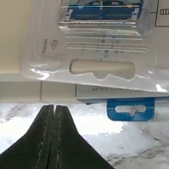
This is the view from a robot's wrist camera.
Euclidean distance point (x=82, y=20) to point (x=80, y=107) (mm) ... 260
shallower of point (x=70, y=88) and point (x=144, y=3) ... point (x=144, y=3)
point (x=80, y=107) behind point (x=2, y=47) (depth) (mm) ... 228
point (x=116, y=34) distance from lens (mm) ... 171
